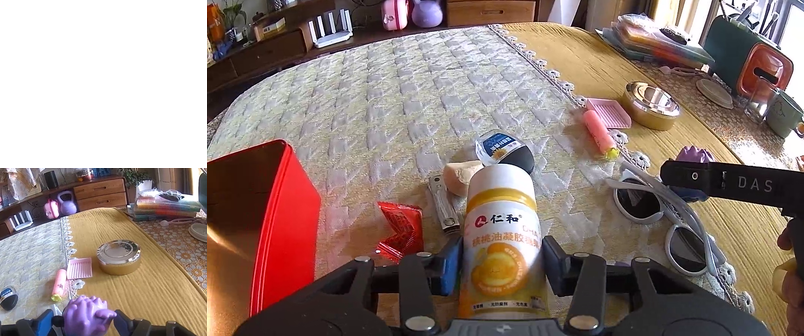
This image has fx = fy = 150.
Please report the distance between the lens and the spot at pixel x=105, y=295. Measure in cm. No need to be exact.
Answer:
21 cm
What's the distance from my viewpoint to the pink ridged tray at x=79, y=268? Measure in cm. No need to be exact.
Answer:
26 cm
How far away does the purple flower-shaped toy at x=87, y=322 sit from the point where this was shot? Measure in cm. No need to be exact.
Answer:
11 cm
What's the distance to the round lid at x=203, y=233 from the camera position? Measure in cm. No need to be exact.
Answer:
31 cm
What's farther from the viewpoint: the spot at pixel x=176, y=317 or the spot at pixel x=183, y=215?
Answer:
The spot at pixel x=183, y=215
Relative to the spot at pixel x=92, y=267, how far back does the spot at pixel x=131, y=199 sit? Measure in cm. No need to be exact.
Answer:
127 cm
